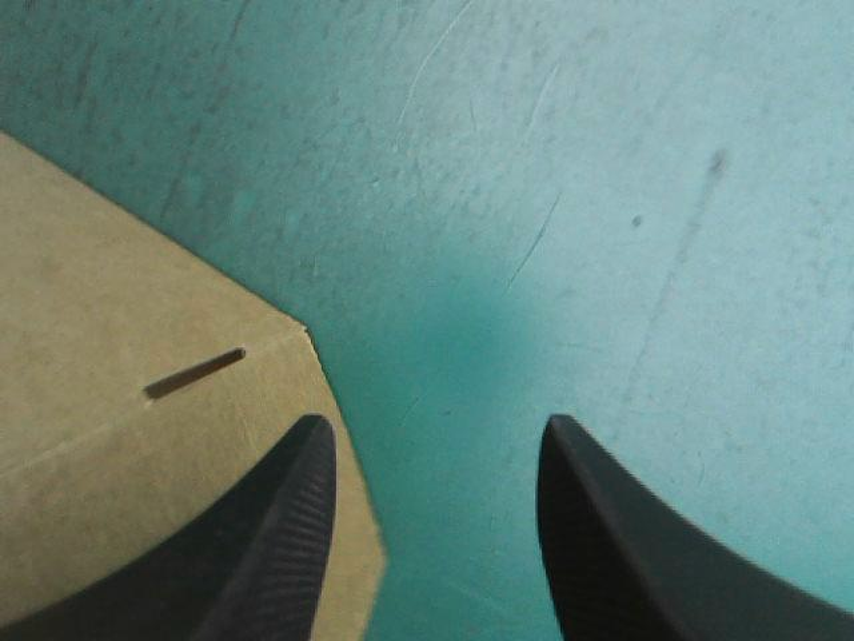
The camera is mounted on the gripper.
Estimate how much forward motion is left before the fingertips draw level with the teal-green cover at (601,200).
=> Looks like 5.9 in.
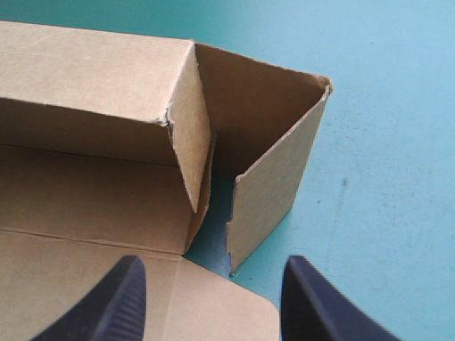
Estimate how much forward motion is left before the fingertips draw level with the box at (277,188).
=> Looks like 8.8 in.
